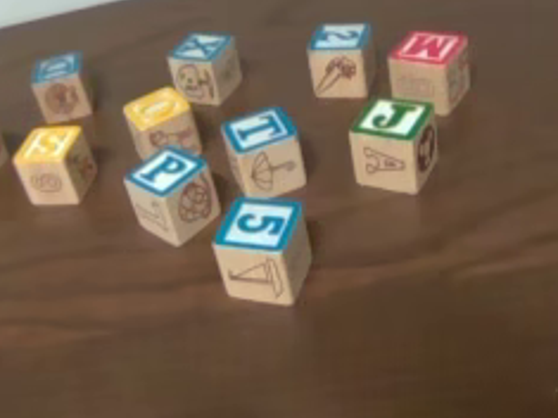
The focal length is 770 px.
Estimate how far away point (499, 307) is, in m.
0.284
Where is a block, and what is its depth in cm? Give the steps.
Location: (428, 58)
Edges: (390, 73), (468, 73)
Size in pixels = 468 - 390 = 78 px
True size ≈ 3.8 cm
Distance from the camera = focal length · true size / size in pixels = 770 · 3.8 / 78 = 37.5 cm
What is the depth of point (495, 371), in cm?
26.4
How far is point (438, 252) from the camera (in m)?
0.314
